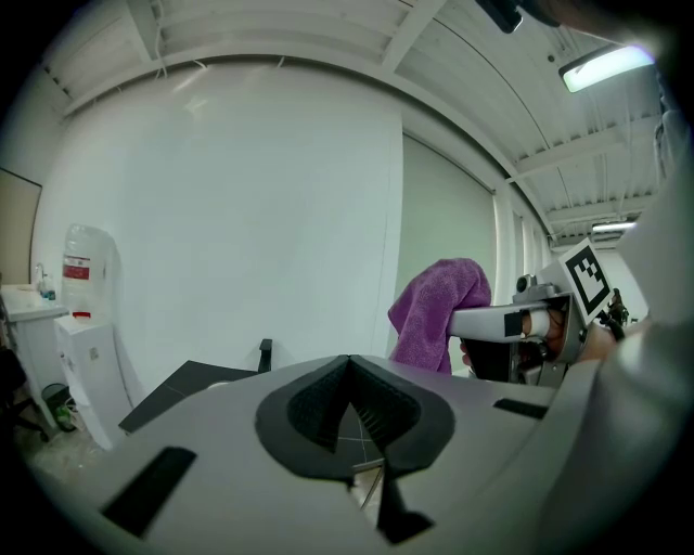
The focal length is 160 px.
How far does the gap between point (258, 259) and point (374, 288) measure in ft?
1.855

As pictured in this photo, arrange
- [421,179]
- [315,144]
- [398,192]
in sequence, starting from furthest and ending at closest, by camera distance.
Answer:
[421,179]
[398,192]
[315,144]

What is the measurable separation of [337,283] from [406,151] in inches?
47.08

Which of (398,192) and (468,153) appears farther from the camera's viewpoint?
(468,153)

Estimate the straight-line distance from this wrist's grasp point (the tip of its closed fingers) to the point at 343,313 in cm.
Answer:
67.7

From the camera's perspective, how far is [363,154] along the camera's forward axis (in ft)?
2.603

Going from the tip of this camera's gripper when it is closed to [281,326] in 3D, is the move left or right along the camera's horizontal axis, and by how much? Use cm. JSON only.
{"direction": "left", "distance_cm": 30.3}

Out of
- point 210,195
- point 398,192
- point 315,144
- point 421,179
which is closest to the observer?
point 210,195

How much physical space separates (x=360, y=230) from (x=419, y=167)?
2.907 feet

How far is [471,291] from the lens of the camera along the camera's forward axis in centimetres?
13.8

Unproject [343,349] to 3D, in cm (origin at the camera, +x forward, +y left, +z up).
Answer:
(77.5, 2.0, -36.3)

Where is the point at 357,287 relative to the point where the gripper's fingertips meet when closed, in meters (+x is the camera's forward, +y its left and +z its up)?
(0.684, -0.041, 0.000)

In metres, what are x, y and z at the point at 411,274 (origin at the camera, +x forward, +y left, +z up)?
(1.075, -0.440, 0.015)

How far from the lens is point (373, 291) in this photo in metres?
0.821

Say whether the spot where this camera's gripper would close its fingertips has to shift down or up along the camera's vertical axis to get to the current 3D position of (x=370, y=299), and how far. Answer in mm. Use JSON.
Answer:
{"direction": "down", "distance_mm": 62}

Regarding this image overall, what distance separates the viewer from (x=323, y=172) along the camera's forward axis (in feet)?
2.402

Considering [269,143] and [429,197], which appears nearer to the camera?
[269,143]

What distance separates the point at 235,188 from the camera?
0.613 m

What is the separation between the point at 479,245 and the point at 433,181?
31.26 inches

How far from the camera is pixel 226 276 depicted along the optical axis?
24.31 inches

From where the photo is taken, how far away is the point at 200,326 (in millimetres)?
582

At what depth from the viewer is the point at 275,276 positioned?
0.680 meters

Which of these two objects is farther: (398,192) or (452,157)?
(452,157)

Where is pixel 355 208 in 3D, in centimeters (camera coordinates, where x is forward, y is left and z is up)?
(78.3, -4.0, 34.3)

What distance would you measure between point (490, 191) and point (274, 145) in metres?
2.251

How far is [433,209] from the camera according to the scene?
1.143 metres

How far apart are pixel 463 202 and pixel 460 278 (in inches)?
65.78
